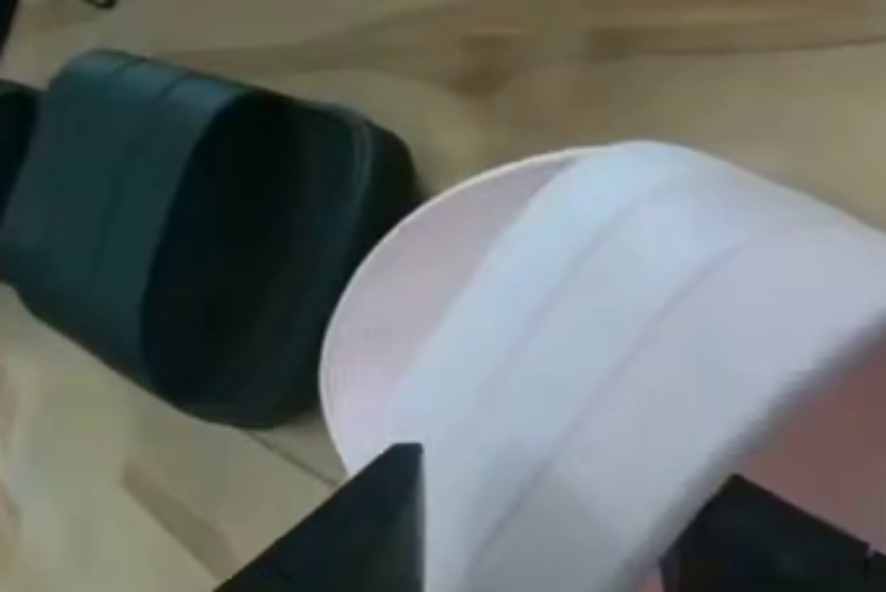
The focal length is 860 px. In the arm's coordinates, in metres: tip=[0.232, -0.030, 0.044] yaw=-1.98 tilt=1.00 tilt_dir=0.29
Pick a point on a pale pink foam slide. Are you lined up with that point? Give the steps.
Pale pink foam slide: at (743, 366)
Going straight down, the gripper lands at: (561, 478)
Error right in the picture ≈ 0.030 m
Error up in the picture ≈ 0.007 m
Picture right, in the arm's axes = (cos(yaw), sin(yaw)) = (cos(-1.98), sin(-1.98)) = (-0.398, -0.917)
Picture up, in the arm's axes = (-sin(yaw), cos(yaw)) = (0.917, -0.398)
Move = error right × picture right + error up × picture up = 0.030 × (-0.398, -0.917) + 0.007 × (0.917, -0.398) = (-0.006, -0.030) m
New position = tip + move = (0.232, -0.030) + (-0.006, -0.030) = (0.226, -0.060) m
Length of the move = √((-0.006)² + (-0.030)²) = 0.031 m
Lined up (within 0.02 m)? 0.031 ≥ 0.02, so no
